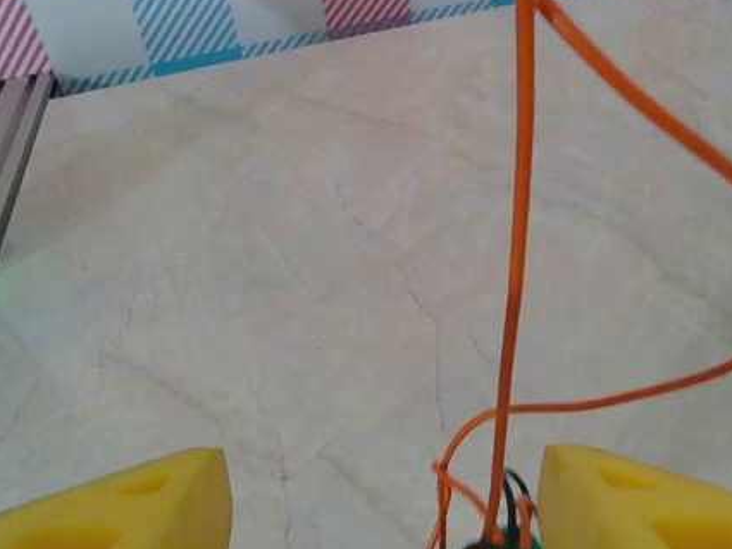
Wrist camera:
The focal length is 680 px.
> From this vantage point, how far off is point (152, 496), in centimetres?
7.8 cm
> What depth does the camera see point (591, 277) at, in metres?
0.338 m
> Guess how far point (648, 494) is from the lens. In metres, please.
0.076 m
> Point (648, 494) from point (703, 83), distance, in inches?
18.6 in
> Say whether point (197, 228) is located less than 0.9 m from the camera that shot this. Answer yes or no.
yes
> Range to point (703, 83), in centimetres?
46.7 cm
